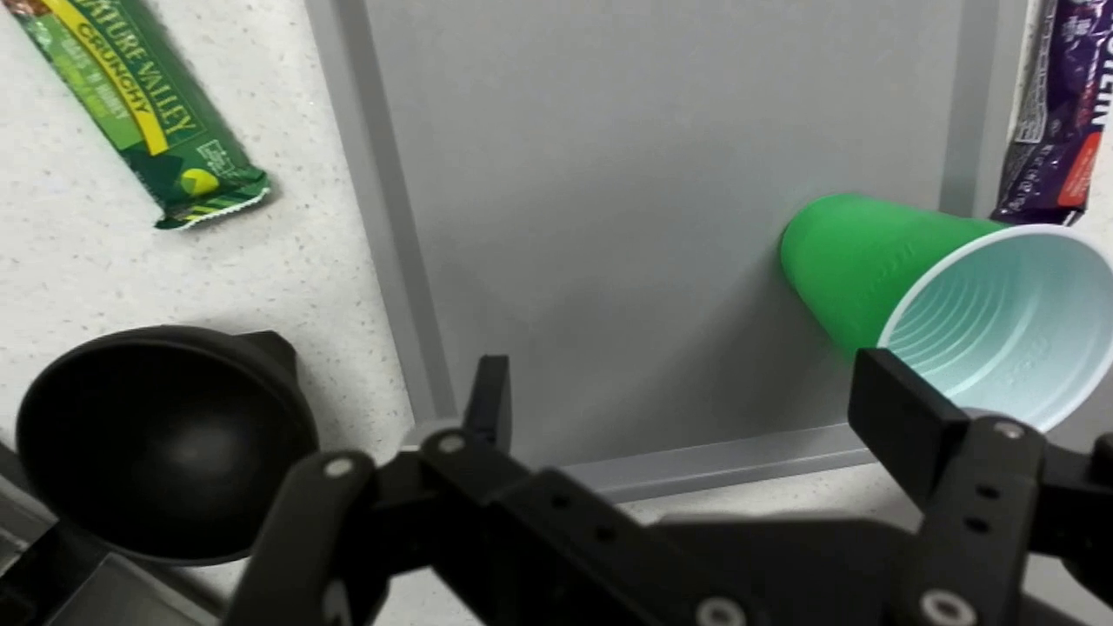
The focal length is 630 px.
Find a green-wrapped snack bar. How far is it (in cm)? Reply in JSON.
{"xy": [131, 105], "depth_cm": 25.6}
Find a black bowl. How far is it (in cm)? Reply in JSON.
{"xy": [174, 451], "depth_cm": 32.9}
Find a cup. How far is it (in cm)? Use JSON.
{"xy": [834, 253], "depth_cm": 27.3}
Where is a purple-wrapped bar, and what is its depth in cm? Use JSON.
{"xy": [1056, 114], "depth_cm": 29.7}
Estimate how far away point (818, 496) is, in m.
0.403
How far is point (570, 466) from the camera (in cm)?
37.2
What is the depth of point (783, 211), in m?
0.322
